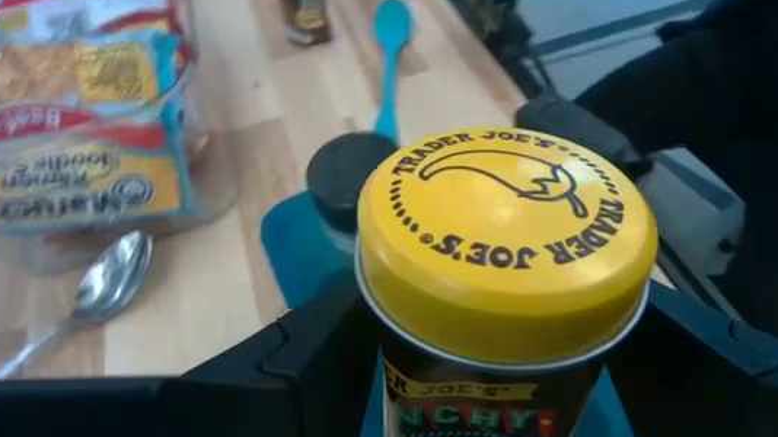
Of the yellow lid at (x=510, y=232) or the black cap at (x=351, y=155), which one would someone be wrong to call the one on the right in this photo?

The black cap.

Suppose a robot must pull the metal spoon at (x=112, y=280), not push it, so it ends up further off-centre in the image. Which side of the metal spoon at (x=112, y=280) should the gripper hold, left or right?

Left.

After turning the image a quarter turn counterclockwise, would the yellow lid at (x=510, y=232) sit below or above the black cap at (x=351, y=155)?

Above.

Which of the yellow lid at (x=510, y=232) or the metal spoon at (x=112, y=280) would a ball rolled straight from the camera at constant speed take longer to hit, if aimed at each in turn?

The metal spoon.

Suppose scene points in front of the lens get negative z values. Which object's z is the maximum of the two, the yellow lid at (x=510, y=232) or the black cap at (x=351, y=155)?

The yellow lid.

If the items were listed from top to bottom as they appear in the image, would the metal spoon at (x=112, y=280) come before the black cap at (x=351, y=155)?

No.

